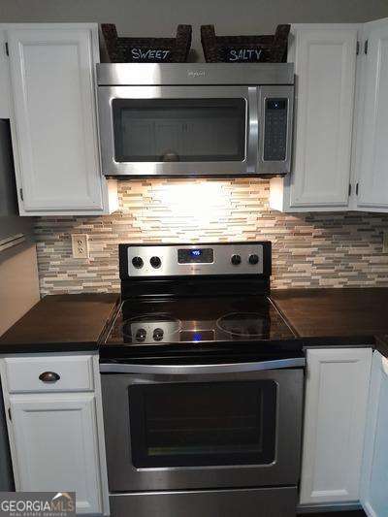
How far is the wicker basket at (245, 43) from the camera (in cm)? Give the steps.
Opposite edges: (200, 42), (288, 42)
Real size ≈ 35.3 cm
Size in pixels = 288 − 200 = 88 px
Focal length ≈ 360 px
Distance from the camera = focal length × real size / size in pixels = 360 × 35.3 / 88 = 144.4 cm
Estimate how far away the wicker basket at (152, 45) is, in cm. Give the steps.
Opposite edges: (104, 43), (191, 44)
Real size ≈ 34.6 cm
Size in pixels = √((191 − 104)² + (44 − 43)²) = 87 px
Distance from the camera = focal length × real size / size in pixels = 360 × 34.6 / 87 = 143.2 cm
